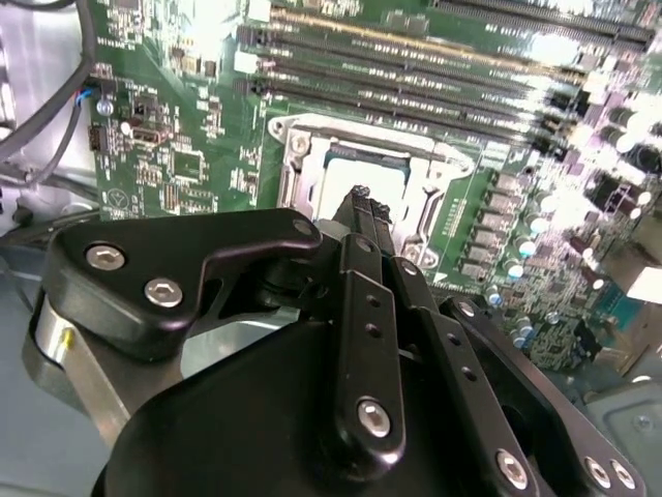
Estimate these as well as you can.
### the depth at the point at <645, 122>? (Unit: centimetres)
18.5 centimeters

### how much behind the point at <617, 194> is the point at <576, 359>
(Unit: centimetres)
5.7 centimeters

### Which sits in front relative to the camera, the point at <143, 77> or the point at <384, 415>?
the point at <384, 415>

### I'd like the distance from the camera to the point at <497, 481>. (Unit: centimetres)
6.0 centimeters

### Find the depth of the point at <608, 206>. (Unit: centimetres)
19.9 centimeters

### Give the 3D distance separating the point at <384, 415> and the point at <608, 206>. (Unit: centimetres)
19.2 centimeters

